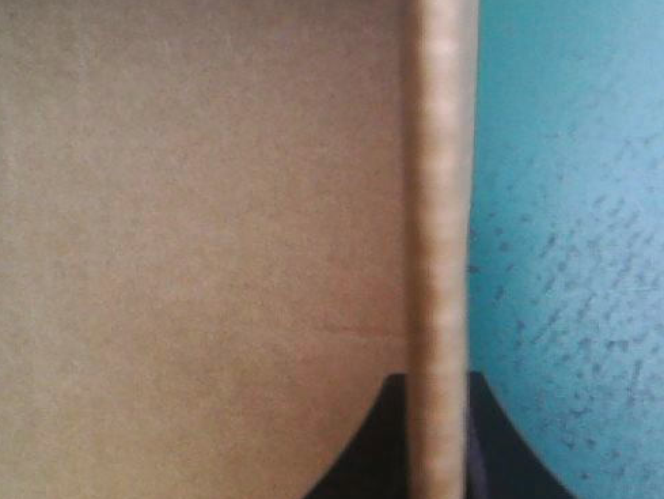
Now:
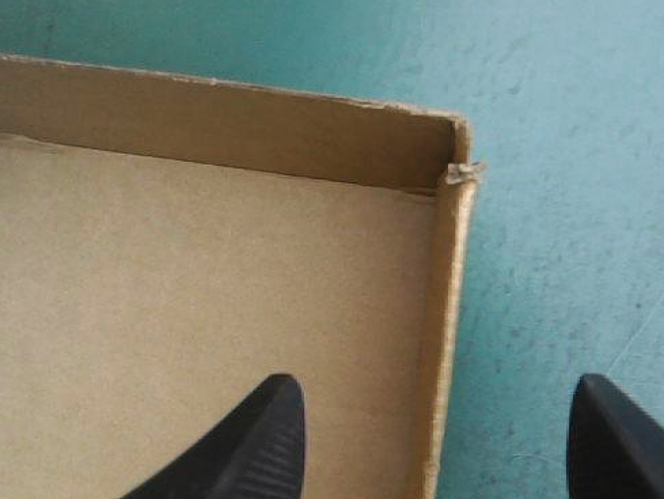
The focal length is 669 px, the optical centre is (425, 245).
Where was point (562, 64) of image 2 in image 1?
out of view
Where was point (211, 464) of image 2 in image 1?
on the gripper
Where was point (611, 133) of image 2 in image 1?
out of view
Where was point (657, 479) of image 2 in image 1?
on the gripper
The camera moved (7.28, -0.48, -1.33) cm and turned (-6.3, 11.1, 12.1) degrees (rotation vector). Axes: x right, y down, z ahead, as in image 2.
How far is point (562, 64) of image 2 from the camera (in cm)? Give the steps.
Match in image 1: out of view, so can't triangulate
Estimated depth ≈ 28.7 cm
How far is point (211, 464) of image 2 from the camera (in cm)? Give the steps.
Match in image 1: it moves with the camera, so can't triangulate
Estimated depth ≈ 8.8 cm
